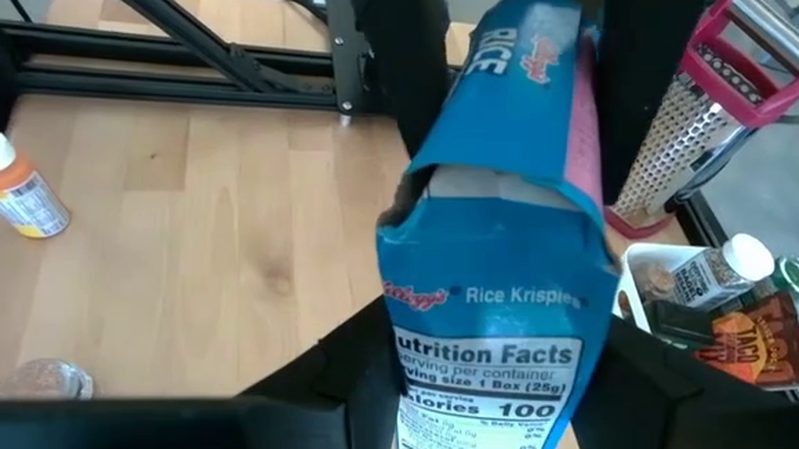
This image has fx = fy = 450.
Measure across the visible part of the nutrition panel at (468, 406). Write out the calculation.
True size ≈ 3.1 cm
Endpoints: (400, 403), (559, 412)
Size in the image = √((559 − 400)² + (412 − 403)²) = 159 px
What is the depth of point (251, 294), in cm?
38.0
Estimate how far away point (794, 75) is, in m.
0.386
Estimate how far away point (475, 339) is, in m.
0.074
